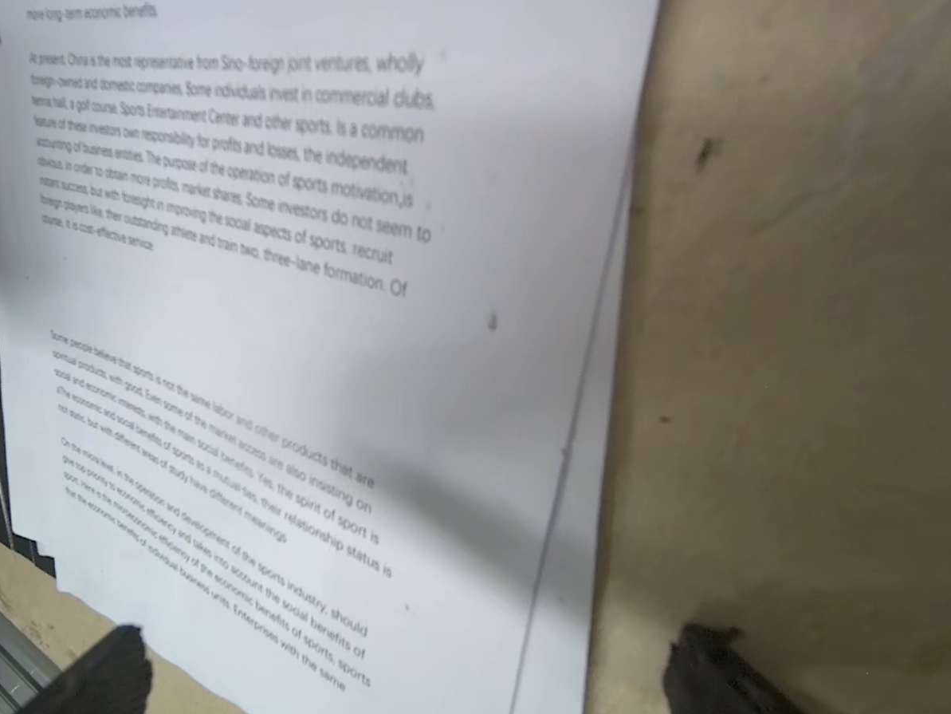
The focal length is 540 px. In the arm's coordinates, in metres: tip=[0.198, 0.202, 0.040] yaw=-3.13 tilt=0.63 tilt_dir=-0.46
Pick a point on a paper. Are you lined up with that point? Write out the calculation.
Paper: at (304, 96)
Where the gripper would land if lowered straight down: (477, 581)
Offset right in the picture ≈ -0.041 m
Offset up in the picture ≈ 0.097 m
Picture right, in the arm's axes = (cos(yaw), sin(yaw)) = (cos(-3.13), sin(-3.13)) = (-1.000, -0.012)
Picture up, in the arm's axes = (-sin(yaw), cos(yaw)) = (0.012, -1.000)
Move = offset right * picture right + offset up * picture up = -0.041 * (-1.000, -0.012) + 0.097 * (0.012, -1.000) = (0.042, -0.097) m
Goal = tip + move = (0.198, 0.202) + (0.042, -0.097) = (0.240, 0.105) m
Length of the move = sqrt(0.042^2 + (-0.097)^2) = 0.106 m
Lined up (within 0.02 m)? 0.106 >= 0.02, so no
